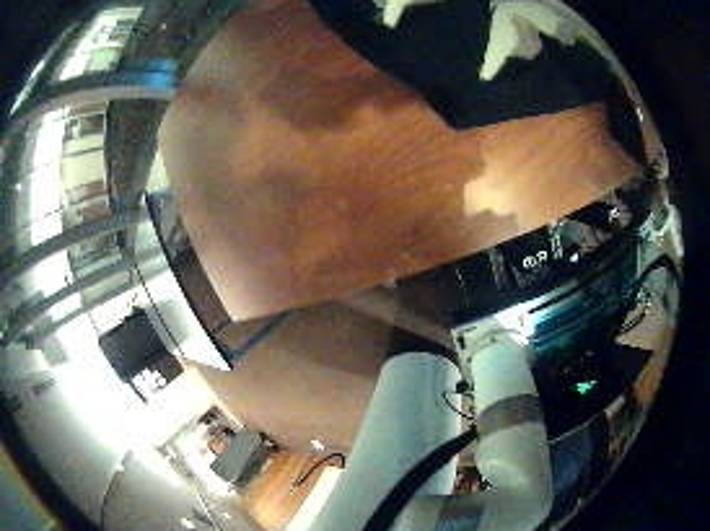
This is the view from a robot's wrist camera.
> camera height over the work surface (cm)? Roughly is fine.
Around 23 centimetres
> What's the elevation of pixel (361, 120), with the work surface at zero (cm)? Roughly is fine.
Around 0 centimetres
